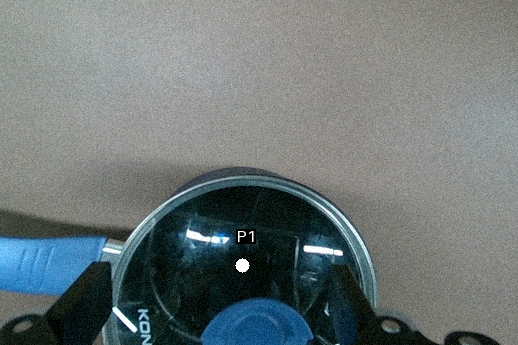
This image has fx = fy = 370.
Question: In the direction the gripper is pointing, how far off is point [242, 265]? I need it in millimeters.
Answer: 47 mm

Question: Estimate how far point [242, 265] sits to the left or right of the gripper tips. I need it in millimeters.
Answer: right: 9 mm

